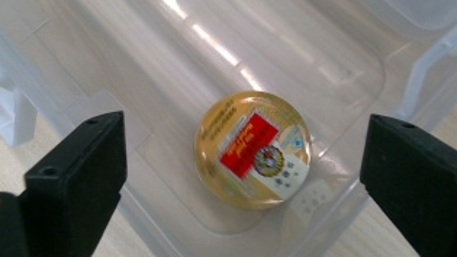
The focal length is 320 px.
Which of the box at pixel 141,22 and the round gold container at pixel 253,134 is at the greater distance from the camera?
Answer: the box
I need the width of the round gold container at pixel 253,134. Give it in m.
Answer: 0.067 metres
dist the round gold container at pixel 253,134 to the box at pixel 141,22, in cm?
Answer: 12.6 centimetres
